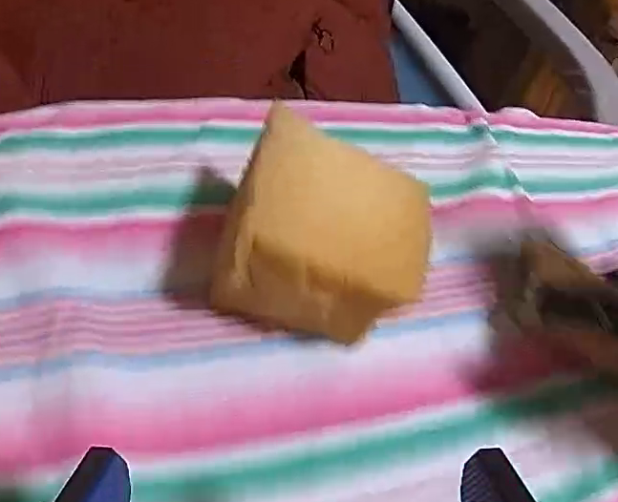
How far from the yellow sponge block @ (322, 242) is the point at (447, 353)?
Roughly 93 millimeters in a straight line.
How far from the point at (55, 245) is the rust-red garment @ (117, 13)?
Roughly 296 millimeters in a straight line.
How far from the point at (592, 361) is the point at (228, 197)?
Roughly 202 millimeters in a straight line.
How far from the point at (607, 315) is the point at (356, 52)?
Roughly 451 millimeters in a straight line.
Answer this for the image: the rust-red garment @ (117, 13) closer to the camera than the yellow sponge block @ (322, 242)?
No.
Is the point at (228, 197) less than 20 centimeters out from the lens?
No.
